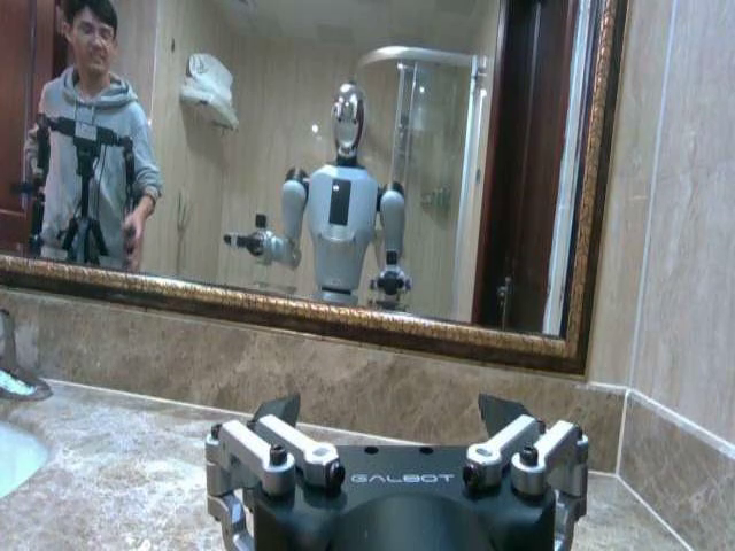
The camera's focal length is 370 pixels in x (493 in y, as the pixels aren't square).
> What's the distance from my viewpoint to point (399,79) (meters)? Round it.
2.2
> What's the distance from my viewpoint to point (200,192) (meters)? Round it.
2.4
> What's the distance from my viewpoint to point (268,366) (meters)? Round it.
0.7
> What's the distance from my viewpoint to point (254,175) (meters)? Round it.
2.6
